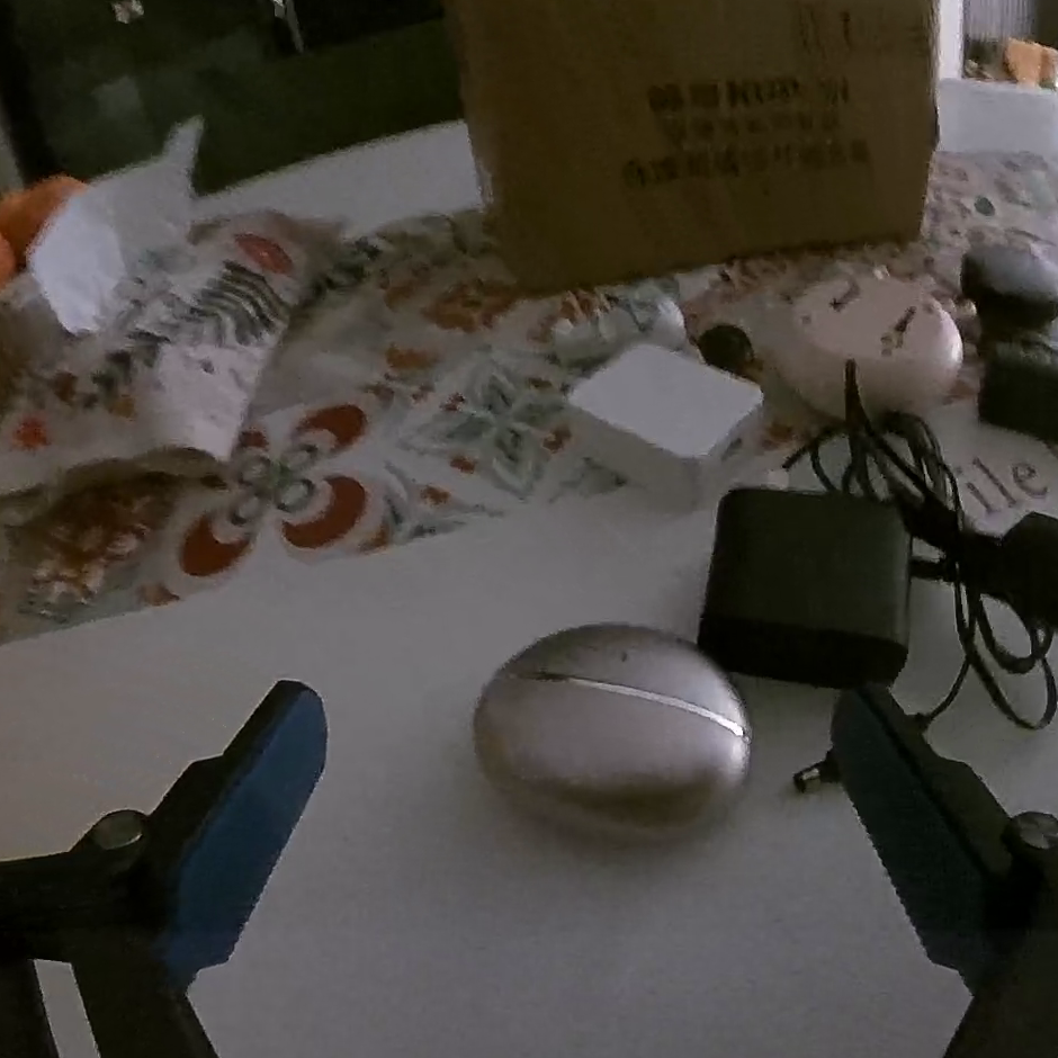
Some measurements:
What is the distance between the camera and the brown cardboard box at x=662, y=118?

That's 10 inches.

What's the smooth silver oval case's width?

Just about 2 inches.

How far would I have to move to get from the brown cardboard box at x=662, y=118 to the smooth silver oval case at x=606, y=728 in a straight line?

Estimated: 10 inches.

